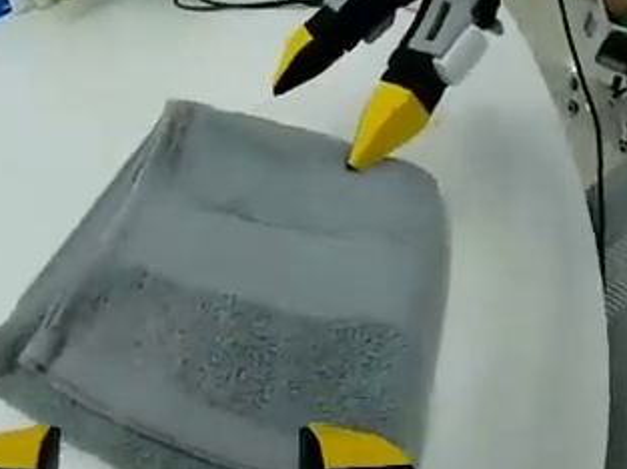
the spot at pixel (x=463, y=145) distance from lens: 307 mm
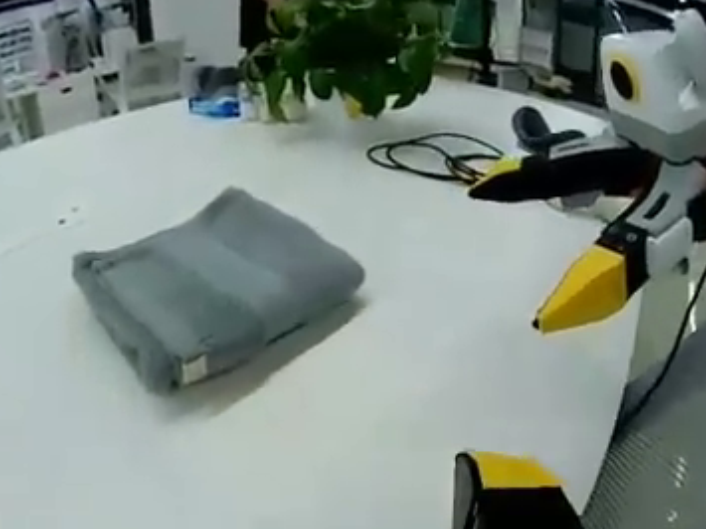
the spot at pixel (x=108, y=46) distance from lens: 2652 mm
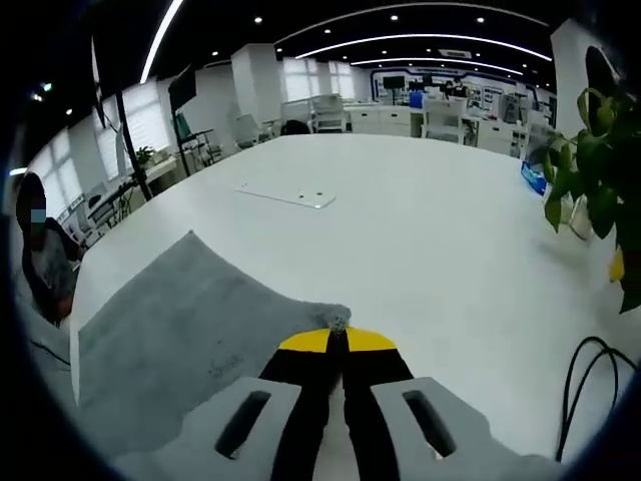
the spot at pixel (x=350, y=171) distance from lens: 477 mm
